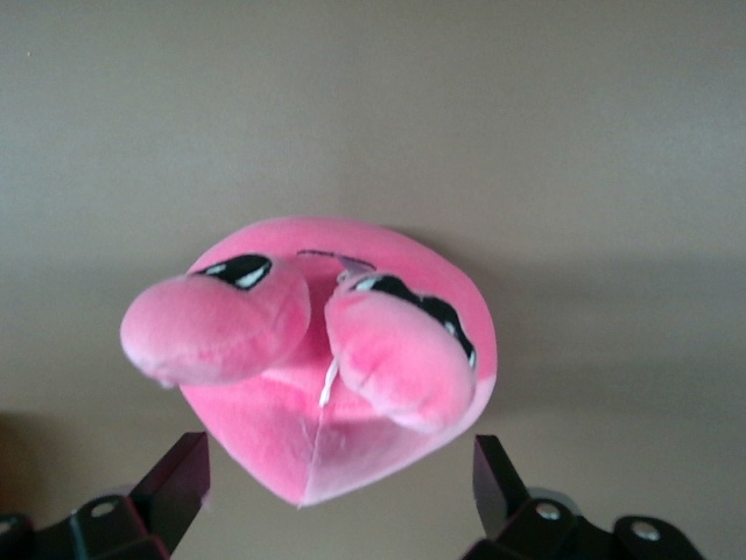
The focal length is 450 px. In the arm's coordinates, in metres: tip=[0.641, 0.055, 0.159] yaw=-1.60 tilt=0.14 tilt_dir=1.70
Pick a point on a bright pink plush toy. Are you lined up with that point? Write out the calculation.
Bright pink plush toy: at (340, 364)
Spot straight below the gripper: (351, 431)
Offset right in the picture ≈ 0.003 m
Offset up in the picture ≈ 0.038 m
Picture right, in the arm's axes = (cos(yaw), sin(yaw)) = (cos(-1.60), sin(-1.60)) = (-0.029, -1.000)
Picture up, in the arm's axes = (-sin(yaw), cos(yaw)) = (1.000, -0.029)
Move = offset right × picture right + offset up × picture up = 0.003 × (-0.029, -1.000) + 0.038 × (1.000, -0.029) = (0.038, -0.004) m
Target = tip + move = (0.641, 0.055) + (0.038, -0.004) = (0.679, 0.051) m
Length of the move = √(0.038² + (-0.004)²) = 0.038 m
Lined up (within 0.02 m)? 0.038 ≥ 0.02, so no
